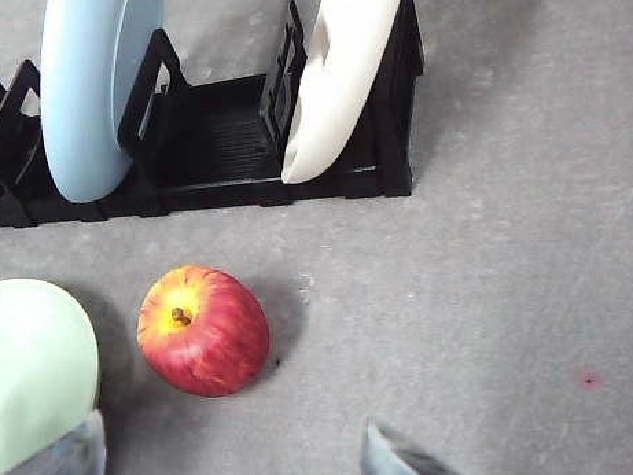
The red apple never gets reached by a sideways scan starting at the image centre if the scan goes which way, right or left? -> Right
Would you need to subtract from the light blue plate at (100, 84)'s x-coordinate to reach the centre's x? -> No
